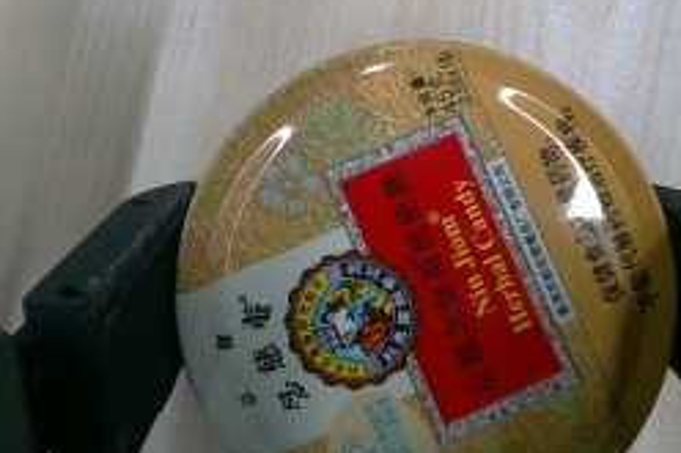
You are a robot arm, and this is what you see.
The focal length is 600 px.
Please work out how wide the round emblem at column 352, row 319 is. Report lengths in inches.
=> 0.6in
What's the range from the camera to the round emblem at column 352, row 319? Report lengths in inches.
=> 2.8in
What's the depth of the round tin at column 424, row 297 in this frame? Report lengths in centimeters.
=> 7.2cm
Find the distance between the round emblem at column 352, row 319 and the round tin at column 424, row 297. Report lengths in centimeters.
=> 0.9cm
